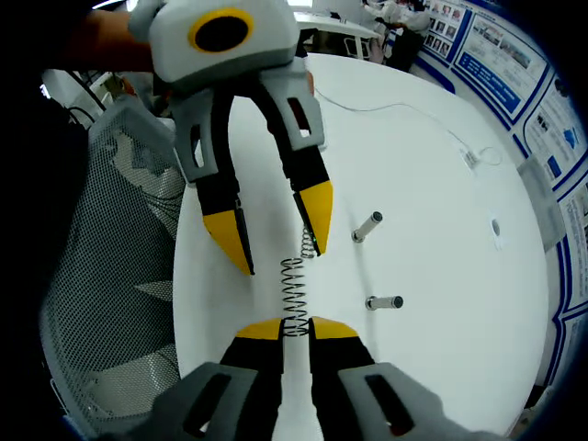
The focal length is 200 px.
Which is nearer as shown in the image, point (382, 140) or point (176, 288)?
point (176, 288)

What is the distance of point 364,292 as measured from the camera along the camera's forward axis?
0.668ft

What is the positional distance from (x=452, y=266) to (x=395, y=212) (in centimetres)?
12.9

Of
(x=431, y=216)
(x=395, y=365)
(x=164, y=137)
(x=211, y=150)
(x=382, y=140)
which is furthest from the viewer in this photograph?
(x=382, y=140)

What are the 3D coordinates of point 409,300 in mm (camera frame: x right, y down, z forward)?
(139, 92, 201)

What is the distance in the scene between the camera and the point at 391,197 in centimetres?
25.4

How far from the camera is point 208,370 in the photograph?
0.154 ft

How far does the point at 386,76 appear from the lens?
44.9 centimetres

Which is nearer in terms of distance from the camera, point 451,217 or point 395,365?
point 395,365

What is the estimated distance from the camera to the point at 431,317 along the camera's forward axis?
192 mm

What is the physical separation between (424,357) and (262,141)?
0.394 metres

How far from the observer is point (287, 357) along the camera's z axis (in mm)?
172

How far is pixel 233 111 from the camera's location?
1.019ft

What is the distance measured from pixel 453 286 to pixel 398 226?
0.133 metres

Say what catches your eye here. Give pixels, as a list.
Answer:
- small wire spring (293, 289)

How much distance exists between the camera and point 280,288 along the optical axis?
201 millimetres

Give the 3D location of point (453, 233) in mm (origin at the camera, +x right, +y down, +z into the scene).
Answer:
(253, 11, 241)

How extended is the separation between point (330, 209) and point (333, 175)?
161mm
